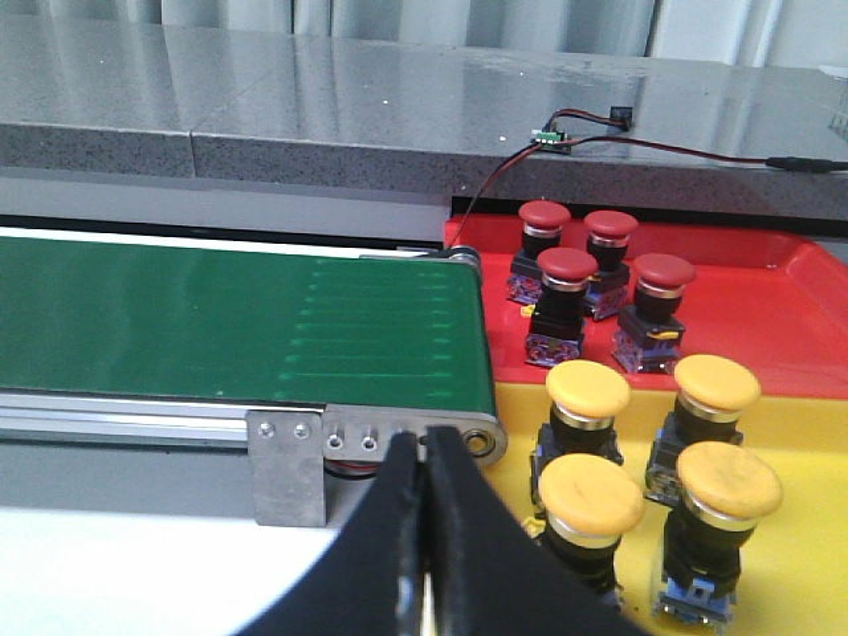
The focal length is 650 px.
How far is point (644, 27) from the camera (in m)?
1.117
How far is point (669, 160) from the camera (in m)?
0.549
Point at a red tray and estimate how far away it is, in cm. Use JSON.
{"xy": [763, 305], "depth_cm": 53.6}
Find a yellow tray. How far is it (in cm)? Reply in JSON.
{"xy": [790, 590], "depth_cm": 29.7}
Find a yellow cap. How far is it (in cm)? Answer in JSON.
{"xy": [713, 380], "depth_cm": 30.7}
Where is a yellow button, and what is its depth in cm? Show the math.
Location: (590, 390)
Edge pixels: (550, 369), (623, 406)
Span in pixels = √((623 − 550)² + (406 − 369)²) = 82 px
Real span ≈ 3.6 cm
Distance = focal length × real span / span in pixels = 650 × 3.6 / 82 = 28.5 cm
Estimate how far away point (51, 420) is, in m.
0.288
